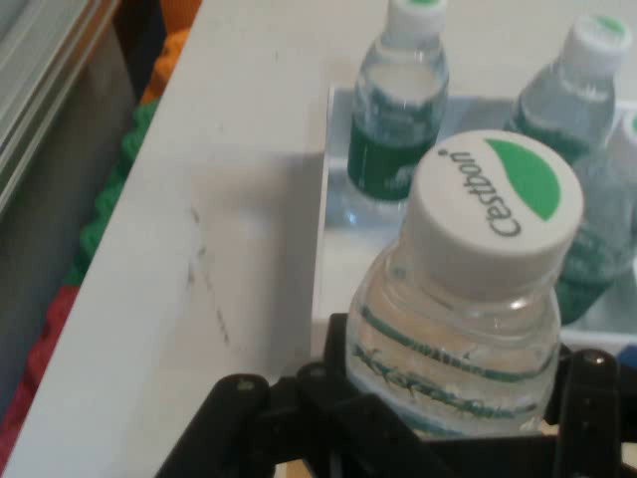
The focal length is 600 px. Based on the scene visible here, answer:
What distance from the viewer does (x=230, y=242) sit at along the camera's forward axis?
0.455 metres

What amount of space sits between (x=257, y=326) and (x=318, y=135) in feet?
0.616

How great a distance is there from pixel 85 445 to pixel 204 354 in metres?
0.088

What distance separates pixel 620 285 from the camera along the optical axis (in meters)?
0.414

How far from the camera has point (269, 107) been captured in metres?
0.538

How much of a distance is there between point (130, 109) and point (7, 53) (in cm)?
44.5

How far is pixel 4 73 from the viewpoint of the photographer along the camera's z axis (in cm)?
60.7

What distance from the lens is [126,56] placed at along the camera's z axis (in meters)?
1.022

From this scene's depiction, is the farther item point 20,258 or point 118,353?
point 20,258

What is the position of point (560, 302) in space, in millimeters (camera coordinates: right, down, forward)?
(143, 38, 358)

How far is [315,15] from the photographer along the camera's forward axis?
614 mm

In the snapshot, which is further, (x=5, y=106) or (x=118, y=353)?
(x=5, y=106)

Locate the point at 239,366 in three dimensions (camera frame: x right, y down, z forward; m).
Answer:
(-0.053, 0.085, 0.399)

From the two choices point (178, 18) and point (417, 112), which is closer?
point (417, 112)

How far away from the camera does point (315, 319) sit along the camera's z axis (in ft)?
1.108

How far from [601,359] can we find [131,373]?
324 mm

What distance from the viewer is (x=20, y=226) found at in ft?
2.435

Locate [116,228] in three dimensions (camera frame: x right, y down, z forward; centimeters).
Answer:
(-15.3, -0.7, 45.9)

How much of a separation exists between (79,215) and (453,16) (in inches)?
23.66

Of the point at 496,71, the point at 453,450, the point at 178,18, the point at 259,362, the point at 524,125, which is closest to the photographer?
the point at 453,450

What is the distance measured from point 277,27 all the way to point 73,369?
38.0 cm

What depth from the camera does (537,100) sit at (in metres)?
0.350

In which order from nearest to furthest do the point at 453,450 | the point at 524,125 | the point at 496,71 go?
the point at 453,450
the point at 524,125
the point at 496,71
